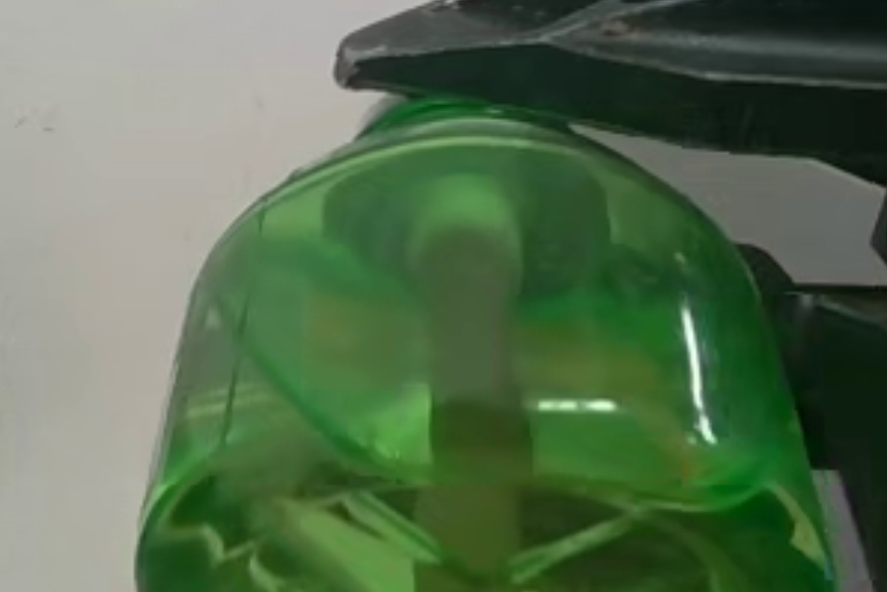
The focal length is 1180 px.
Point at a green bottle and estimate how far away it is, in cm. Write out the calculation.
Position in the image: (483, 516)
Opposite edges: (174, 383), (822, 526)
Span in pixels = sqrt((822 - 174)^2 + (526 - 383)^2) = 664 px
Real span: about 4.9 cm
Depth = focal length * real span / span in pixels = 1180 * 4.9 / 664 = 8.7 cm
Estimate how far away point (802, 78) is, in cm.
9.4
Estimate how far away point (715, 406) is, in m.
0.086
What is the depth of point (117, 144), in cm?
30.9
